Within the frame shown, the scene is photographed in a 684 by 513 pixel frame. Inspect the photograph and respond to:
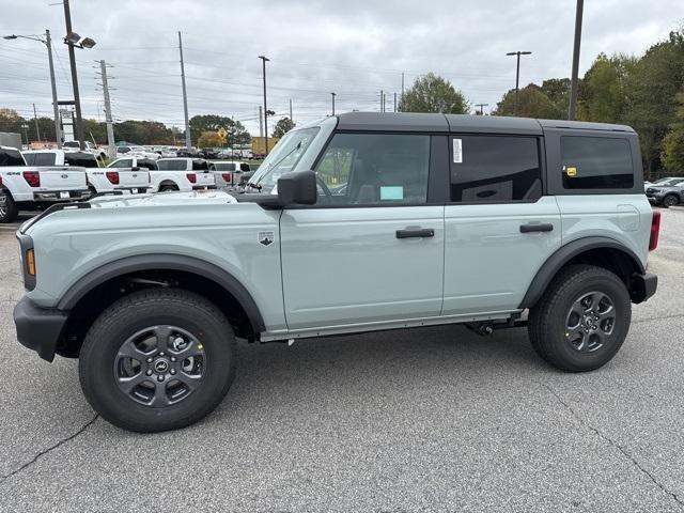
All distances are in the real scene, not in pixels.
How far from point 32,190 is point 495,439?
12.4m

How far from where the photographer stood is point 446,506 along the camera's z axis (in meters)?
2.37

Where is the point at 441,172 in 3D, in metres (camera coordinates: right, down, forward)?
(0.68, -0.57, 3.39)

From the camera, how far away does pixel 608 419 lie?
315 centimetres

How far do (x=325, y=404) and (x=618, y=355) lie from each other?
8.49 ft

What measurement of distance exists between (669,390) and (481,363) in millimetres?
1298

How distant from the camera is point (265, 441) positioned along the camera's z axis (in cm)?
291

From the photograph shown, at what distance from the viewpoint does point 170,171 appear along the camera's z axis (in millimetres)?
19312

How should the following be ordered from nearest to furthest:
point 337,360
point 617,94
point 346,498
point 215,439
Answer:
point 346,498 → point 215,439 → point 337,360 → point 617,94

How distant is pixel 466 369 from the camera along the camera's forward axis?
3.94 metres

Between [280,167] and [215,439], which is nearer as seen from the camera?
[215,439]

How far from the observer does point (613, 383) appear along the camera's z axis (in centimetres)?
368

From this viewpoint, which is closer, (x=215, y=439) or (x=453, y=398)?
(x=215, y=439)

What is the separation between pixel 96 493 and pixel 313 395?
4.78 feet

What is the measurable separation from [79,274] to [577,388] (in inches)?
132

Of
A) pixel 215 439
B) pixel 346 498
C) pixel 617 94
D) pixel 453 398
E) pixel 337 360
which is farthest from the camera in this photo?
pixel 617 94

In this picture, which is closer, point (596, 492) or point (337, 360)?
point (596, 492)

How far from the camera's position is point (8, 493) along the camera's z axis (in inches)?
95.8

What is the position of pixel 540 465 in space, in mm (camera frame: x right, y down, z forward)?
(1062, 1119, 2682)

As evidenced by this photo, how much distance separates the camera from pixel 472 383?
3.69 m

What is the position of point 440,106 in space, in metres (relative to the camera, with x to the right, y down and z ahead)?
(11.17, -16.96, 56.53)

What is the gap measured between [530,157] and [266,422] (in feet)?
8.48

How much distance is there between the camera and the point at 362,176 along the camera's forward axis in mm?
3287
